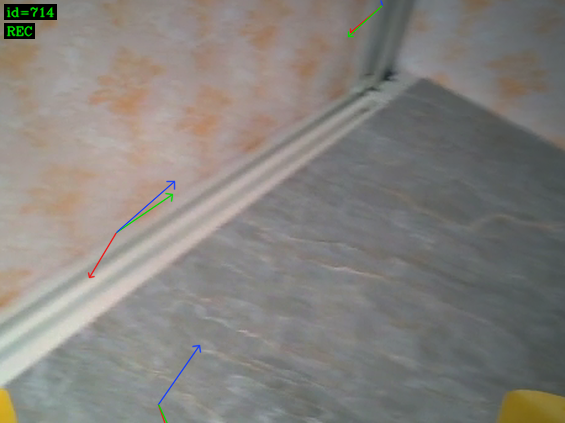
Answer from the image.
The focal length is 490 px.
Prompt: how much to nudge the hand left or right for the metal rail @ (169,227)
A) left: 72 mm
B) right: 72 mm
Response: A

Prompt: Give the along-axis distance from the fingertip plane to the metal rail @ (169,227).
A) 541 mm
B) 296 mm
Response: B

